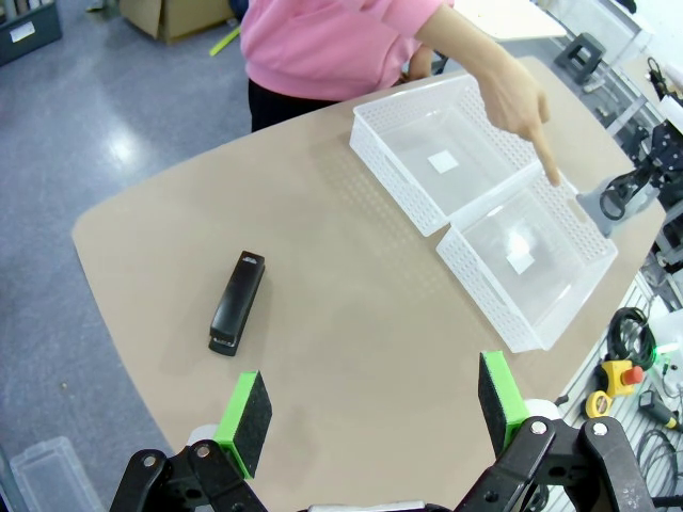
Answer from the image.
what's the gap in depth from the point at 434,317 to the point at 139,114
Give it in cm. 109.7 centimeters behind.
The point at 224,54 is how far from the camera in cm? Roughly 189.0 centimeters from the viewpoint.
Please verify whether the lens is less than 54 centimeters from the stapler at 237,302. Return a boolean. True
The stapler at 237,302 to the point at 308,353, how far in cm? It's about 10.9 centimeters.
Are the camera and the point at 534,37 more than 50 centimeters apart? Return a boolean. True
